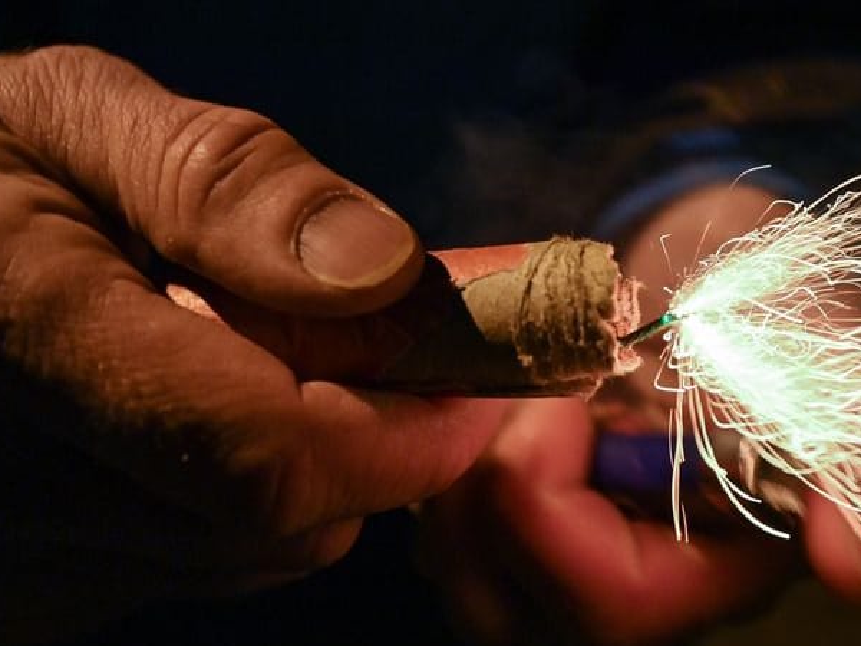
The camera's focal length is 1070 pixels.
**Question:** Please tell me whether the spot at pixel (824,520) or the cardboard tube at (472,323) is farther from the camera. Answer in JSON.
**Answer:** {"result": "spot at pixel (824,520)"}

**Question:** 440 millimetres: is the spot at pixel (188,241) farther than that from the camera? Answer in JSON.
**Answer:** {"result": false}

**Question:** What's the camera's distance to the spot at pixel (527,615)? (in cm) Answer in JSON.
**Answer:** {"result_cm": 28}

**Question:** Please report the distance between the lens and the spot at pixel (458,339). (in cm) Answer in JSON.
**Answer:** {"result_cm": 19}

